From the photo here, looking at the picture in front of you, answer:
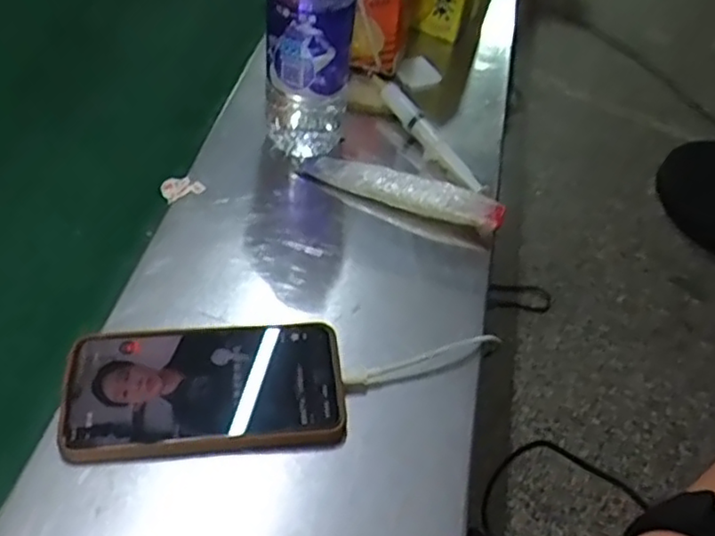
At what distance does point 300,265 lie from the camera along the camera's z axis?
479 mm

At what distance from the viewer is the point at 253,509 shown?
1.214ft

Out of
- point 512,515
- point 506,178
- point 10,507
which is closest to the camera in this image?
point 10,507

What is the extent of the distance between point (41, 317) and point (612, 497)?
995 millimetres

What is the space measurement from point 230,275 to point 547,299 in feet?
3.33

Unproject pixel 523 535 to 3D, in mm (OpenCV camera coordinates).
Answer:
(249, 401, 1011)

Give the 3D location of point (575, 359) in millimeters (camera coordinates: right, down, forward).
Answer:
(413, 173, 1276)

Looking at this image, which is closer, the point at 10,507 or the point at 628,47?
the point at 10,507

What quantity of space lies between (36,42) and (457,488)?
22.46 inches

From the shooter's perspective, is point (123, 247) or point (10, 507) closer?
point (10, 507)

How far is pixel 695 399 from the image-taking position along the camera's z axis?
4.051ft

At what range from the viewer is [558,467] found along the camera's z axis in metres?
1.18

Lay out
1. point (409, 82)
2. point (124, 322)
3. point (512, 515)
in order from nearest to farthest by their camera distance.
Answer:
1. point (124, 322)
2. point (409, 82)
3. point (512, 515)

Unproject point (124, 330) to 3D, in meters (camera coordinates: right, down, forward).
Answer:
(-0.144, 0.039, 0.417)

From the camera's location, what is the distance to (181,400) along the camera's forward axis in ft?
1.28

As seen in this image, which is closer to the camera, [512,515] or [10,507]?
[10,507]

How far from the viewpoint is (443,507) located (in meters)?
0.38

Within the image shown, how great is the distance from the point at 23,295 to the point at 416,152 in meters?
0.33

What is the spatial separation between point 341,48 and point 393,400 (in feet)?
0.86

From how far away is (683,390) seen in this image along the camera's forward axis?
1.25 metres

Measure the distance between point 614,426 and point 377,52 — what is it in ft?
2.85

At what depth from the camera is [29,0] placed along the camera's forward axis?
0.69 meters

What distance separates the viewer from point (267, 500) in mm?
374
